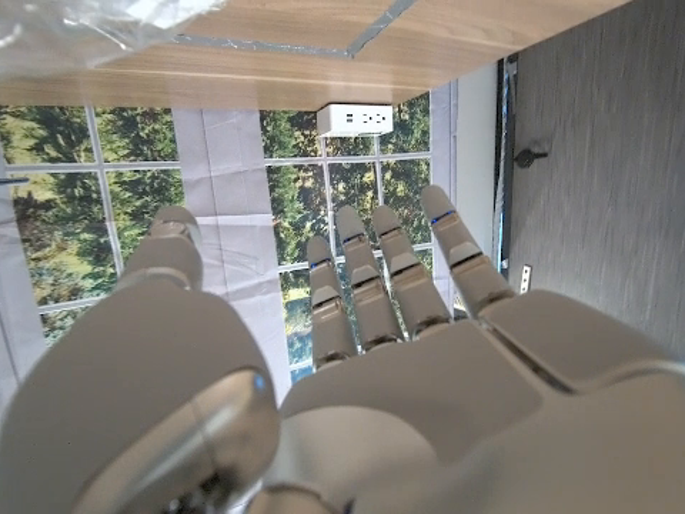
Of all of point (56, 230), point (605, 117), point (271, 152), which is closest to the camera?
point (56, 230)

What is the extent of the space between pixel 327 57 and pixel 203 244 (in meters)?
0.37

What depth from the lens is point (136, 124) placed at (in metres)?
0.53

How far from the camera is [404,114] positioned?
2.359ft

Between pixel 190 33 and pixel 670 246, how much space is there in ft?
5.26

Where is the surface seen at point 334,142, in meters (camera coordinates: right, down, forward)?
(-0.018, -0.225, 0.685)

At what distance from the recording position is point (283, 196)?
0.65 m

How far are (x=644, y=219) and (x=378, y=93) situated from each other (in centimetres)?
128.4

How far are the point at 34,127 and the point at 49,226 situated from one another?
134 mm

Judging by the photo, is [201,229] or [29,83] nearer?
[29,83]

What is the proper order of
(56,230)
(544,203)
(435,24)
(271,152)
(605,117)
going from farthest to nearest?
(544,203)
(605,117)
(271,152)
(56,230)
(435,24)

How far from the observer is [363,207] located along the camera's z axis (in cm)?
72.6

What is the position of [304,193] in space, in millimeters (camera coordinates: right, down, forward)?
(-80, -121, 664)

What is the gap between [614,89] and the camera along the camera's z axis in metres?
1.26

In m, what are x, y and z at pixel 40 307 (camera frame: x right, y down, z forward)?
(-0.478, 0.074, 0.494)

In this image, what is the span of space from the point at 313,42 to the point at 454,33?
0.15 meters

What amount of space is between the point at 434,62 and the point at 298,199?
0.34m

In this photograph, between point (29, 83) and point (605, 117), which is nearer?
point (29, 83)

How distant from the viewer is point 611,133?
1.29 metres

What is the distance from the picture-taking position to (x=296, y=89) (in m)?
0.50

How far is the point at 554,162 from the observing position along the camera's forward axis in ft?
4.93

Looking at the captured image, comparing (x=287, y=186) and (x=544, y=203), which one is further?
(x=544, y=203)

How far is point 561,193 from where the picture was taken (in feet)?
4.91
